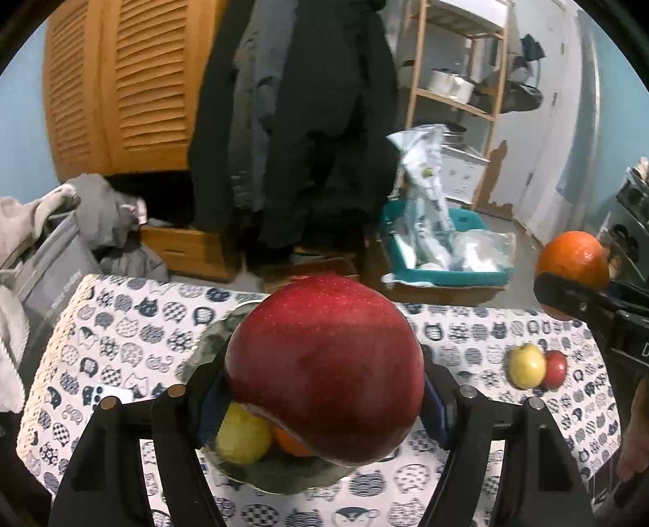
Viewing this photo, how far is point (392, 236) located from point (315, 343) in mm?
543

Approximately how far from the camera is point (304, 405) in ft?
0.217

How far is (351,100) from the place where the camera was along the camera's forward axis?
1.448ft

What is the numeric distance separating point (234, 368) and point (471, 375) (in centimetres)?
38.4

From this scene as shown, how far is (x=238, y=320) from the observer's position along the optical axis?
0.350 m

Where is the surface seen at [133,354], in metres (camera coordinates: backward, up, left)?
(-0.288, -0.134, 0.284)

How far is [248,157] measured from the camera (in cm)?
48.5

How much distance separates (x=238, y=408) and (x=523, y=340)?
0.500 metres

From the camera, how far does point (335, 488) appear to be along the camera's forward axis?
0.206m

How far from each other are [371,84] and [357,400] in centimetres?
57.0

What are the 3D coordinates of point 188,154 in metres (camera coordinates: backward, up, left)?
(-0.499, 0.254, 0.311)

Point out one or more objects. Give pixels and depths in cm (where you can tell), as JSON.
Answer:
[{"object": "yellow fruit", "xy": [243, 437], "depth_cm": 20.1}, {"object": "grey-green patterned bowl", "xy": [213, 344], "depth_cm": 32.5}, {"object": "large red apple", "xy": [327, 365], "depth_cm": 6.8}, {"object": "small orange fruit", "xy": [291, 445]}, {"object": "yellow apple", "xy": [527, 365], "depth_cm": 29.2}, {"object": "smaller red apple", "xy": [557, 368]}]

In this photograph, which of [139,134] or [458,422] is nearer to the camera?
[458,422]

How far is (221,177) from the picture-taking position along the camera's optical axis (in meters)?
0.519

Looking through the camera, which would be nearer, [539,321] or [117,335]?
[117,335]

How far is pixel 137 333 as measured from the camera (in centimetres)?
31.0

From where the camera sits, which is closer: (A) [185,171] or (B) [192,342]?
(B) [192,342]

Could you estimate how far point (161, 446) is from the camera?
1.77 inches
